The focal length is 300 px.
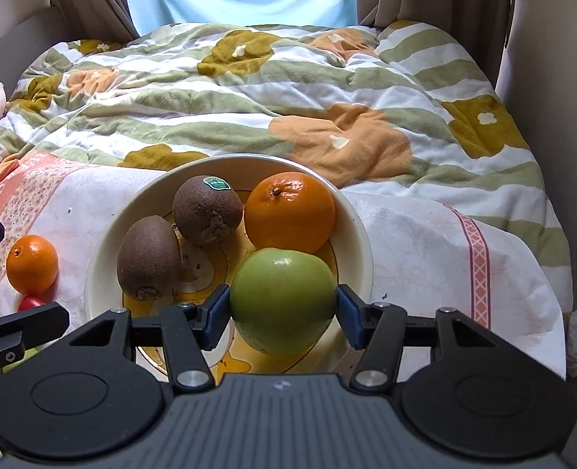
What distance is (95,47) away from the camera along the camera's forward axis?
100.4 cm

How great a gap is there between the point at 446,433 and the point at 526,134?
1.101m

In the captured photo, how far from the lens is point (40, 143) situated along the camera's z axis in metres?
0.688

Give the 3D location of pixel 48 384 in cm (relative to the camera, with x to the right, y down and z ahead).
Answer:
(-4.8, 3.2, 4.1)

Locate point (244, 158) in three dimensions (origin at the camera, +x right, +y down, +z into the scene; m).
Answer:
(-0.035, -0.061, 0.237)

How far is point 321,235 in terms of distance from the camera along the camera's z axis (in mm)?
187

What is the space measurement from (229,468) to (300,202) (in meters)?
0.156

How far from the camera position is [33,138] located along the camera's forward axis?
2.272 feet

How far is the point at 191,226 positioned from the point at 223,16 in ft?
4.483

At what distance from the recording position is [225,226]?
203 mm

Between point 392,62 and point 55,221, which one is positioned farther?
point 392,62

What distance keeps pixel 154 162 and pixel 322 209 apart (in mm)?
492

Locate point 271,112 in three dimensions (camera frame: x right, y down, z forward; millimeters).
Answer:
(-36, -268, 630)

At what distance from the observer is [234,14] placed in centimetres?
109.1

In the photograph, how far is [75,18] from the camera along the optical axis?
952 millimetres

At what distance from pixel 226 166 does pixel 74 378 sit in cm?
21.3

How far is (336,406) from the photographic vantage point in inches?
1.98

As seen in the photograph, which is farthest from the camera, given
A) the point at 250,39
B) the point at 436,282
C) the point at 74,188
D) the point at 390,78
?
the point at 250,39

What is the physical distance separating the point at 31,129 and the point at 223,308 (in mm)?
1091

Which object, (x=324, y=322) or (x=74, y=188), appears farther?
(x=74, y=188)

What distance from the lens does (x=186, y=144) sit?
0.584 m

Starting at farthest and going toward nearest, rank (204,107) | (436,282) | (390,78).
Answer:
1. (204,107)
2. (390,78)
3. (436,282)

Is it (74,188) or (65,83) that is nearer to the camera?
(74,188)
